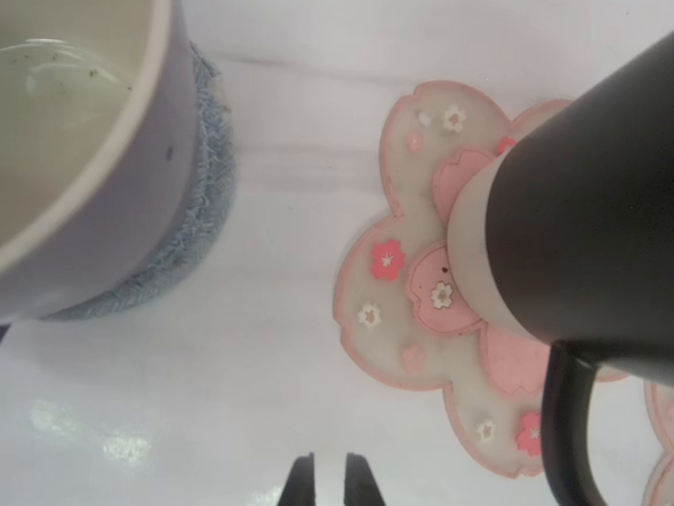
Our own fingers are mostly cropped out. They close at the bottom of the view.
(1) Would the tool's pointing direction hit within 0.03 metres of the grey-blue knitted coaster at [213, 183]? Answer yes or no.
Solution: no
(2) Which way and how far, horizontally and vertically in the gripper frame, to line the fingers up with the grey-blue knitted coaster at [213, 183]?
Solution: 4.2 centimetres to the left, 4.6 centimetres up
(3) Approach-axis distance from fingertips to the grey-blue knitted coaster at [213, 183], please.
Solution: about 7.5 centimetres
